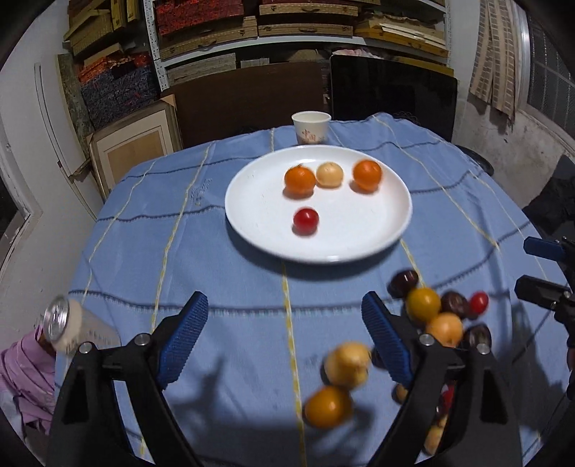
camera range to the white plate near (x=251, y=215)	298 millimeters
d_depth(the paper cup near (x=311, y=127), the orange fruit near (x=327, y=406))	234 millimeters
the surface at (x=445, y=254) observed depth	238 millimeters
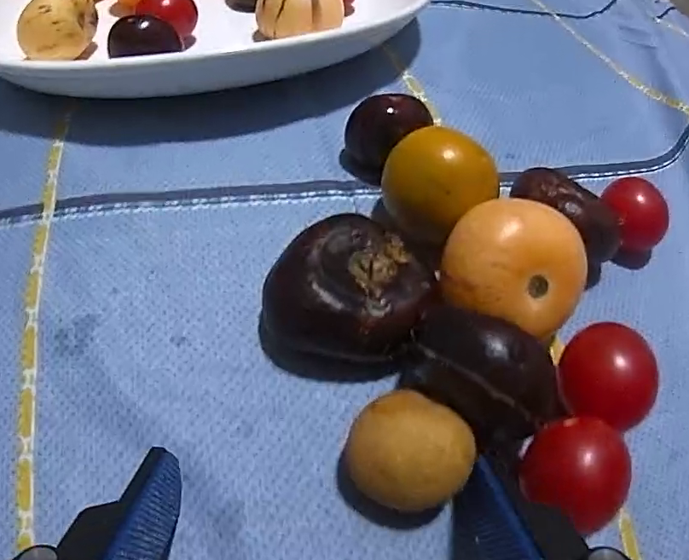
camera range to the surface at (x=441, y=278)	141 millimeters
d_depth(the dark plum near (x=385, y=124), the small tan fruit near (x=408, y=450))	68 millimeters
the white oval plate near (x=330, y=56) observed depth	201 millimeters
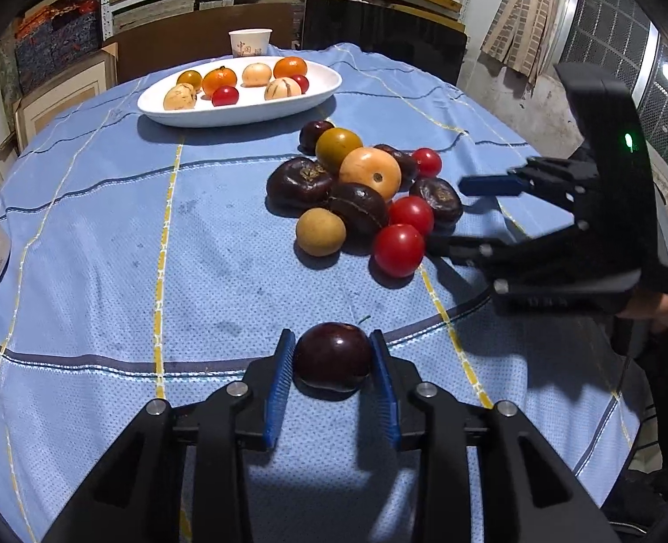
camera range to the small dark purple plum near (x=333, y=357)	104 millimeters
the surface at (x=428, y=101) observed depth	362 millimeters
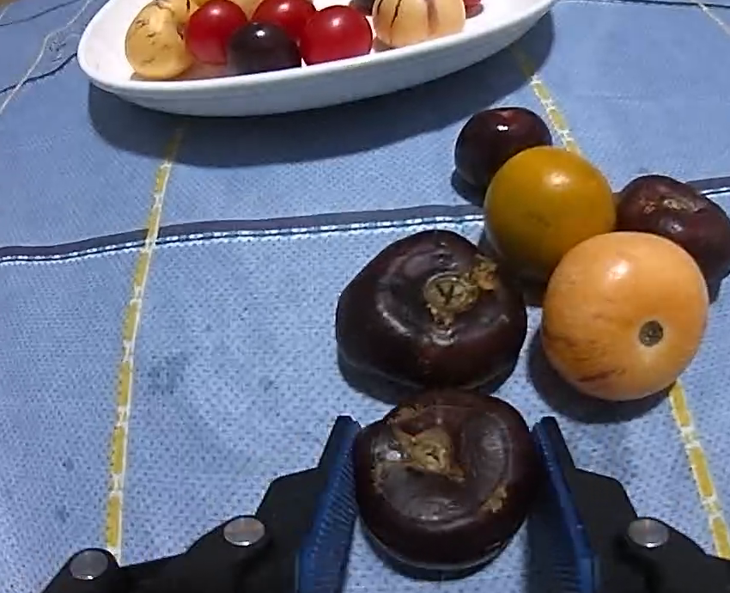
camera range to the smooth pale orange fruit near (x=624, y=314)	107 millimeters
the blue tablecloth near (x=23, y=339) observed depth	163 millimeters
